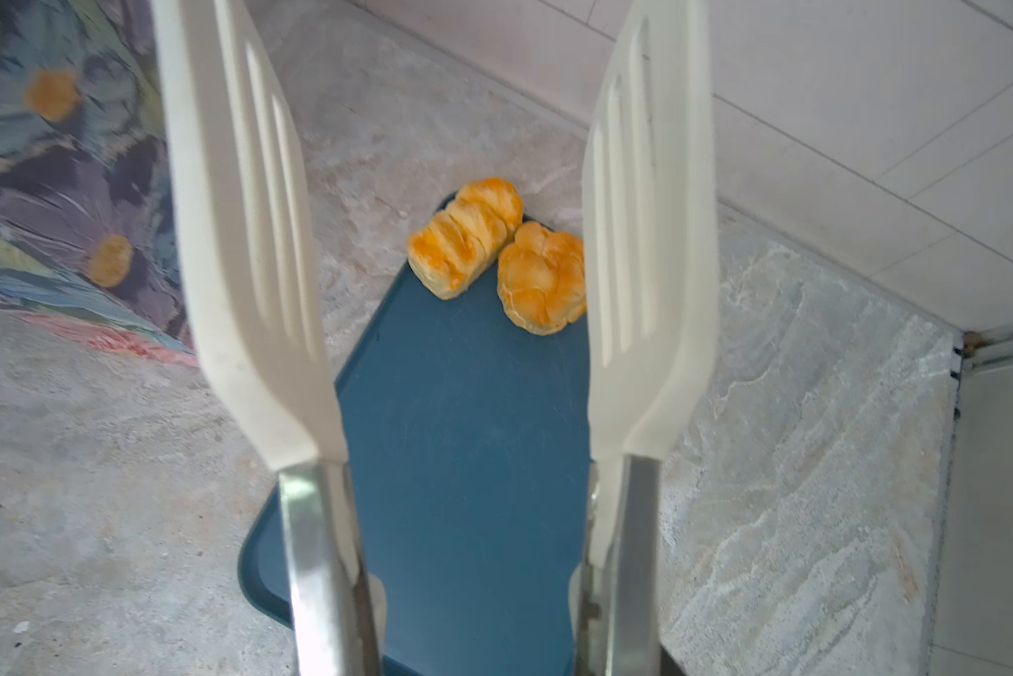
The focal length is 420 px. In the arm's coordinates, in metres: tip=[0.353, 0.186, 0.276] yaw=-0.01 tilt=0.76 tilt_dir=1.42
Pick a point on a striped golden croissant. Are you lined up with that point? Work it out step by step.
Striped golden croissant: pixel (465, 237)
Where the gripper would land if lowered vertically: (431, 551)
Gap right in the picture ≈ 0.019 m
Gap up in the picture ≈ 0.238 m
Picture right, in the arm's axes = (cos(yaw), sin(yaw)) = (cos(-0.01), sin(-0.01)) = (1.000, -0.010)
Picture up, in the arm's axes = (-sin(yaw), cos(yaw)) = (0.010, 1.000)
Move = gap right × picture right + gap up × picture up = 0.019 × (1.000, -0.010) + 0.238 × (0.010, 1.000) = (0.021, 0.238) m
New position = tip + move = (0.353, 0.186) + (0.021, 0.238) = (0.374, 0.424) m
Length of the move = √(0.021² + 0.238²) = 0.239 m
Lined up (within 0.02 m)? 0.239 ≥ 0.02, so no
